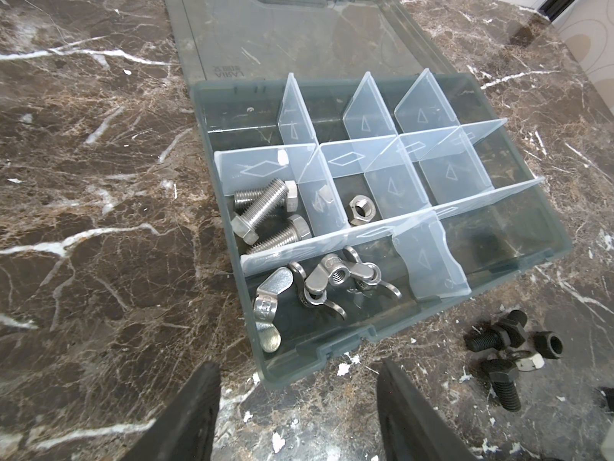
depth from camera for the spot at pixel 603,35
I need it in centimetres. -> 52.6 cm
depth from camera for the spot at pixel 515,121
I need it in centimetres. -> 38.0 cm
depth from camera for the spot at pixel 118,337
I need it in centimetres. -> 16.1 cm
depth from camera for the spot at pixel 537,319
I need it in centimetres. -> 27.1 cm
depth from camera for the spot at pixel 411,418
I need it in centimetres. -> 7.2 cm
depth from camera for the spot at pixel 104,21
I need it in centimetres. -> 23.4 cm
